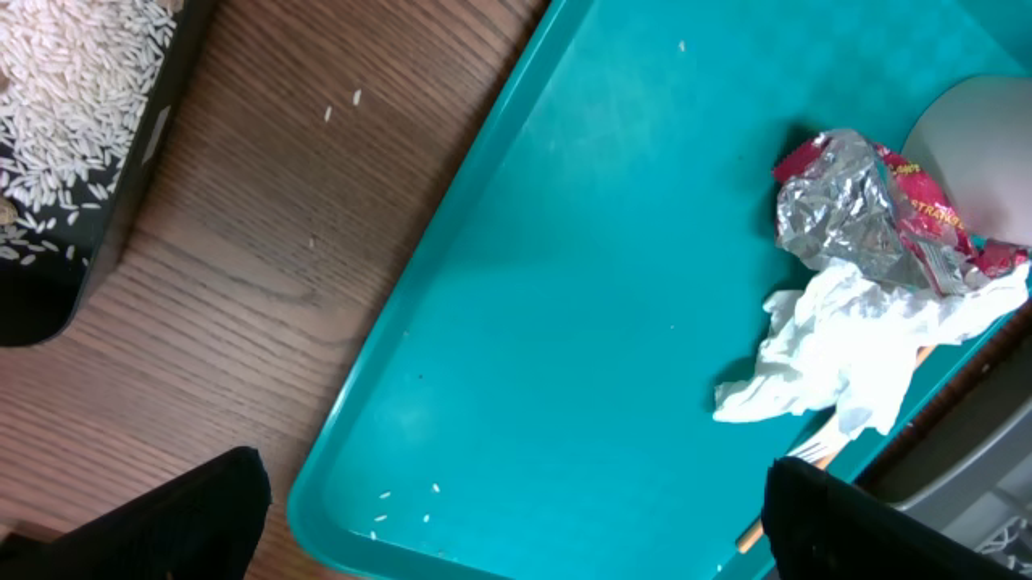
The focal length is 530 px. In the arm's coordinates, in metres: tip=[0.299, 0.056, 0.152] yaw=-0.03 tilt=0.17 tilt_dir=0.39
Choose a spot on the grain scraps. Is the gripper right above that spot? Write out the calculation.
Grain scraps: at (81, 97)
Going straight down, the gripper lands at: (464, 235)
Error right in the picture ~ -0.141 m
Error up in the picture ~ 0.060 m
Picture right, in the arm's axes = (cos(yaw), sin(yaw)) = (cos(-0.03), sin(-0.03)) = (1.000, -0.030)
Picture up, in the arm's axes = (-sin(yaw), cos(yaw)) = (0.030, 1.000)
Move = error right * picture right + error up * picture up = -0.141 * (1.000, -0.030) + 0.060 * (0.030, 1.000) = (-0.139, 0.064) m
Goal = tip + move = (0.299, 0.056) + (-0.139, 0.064) = (0.160, 0.120) m
Distance to move = sqrt((-0.139)**2 + 0.064**2) = 0.153 m
Lined up (within 0.02 m)? 0.153 >= 0.02, so no
